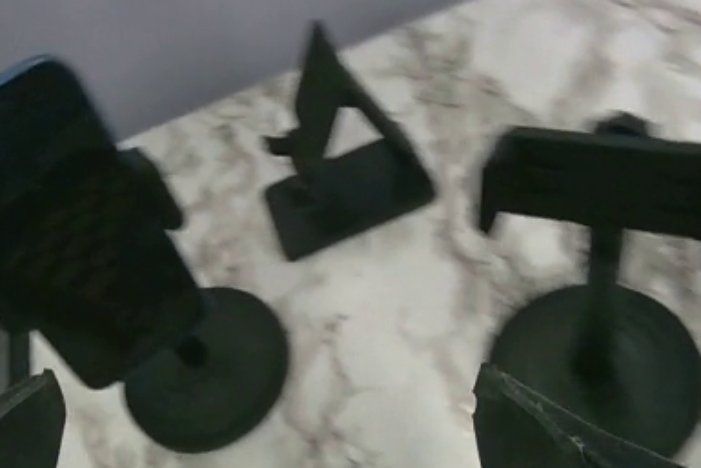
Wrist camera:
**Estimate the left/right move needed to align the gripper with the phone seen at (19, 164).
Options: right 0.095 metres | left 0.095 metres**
left 0.095 metres

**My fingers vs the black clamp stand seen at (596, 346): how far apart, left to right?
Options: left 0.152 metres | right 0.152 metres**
right 0.152 metres

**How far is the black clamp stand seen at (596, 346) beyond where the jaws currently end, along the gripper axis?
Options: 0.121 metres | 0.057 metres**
0.121 metres

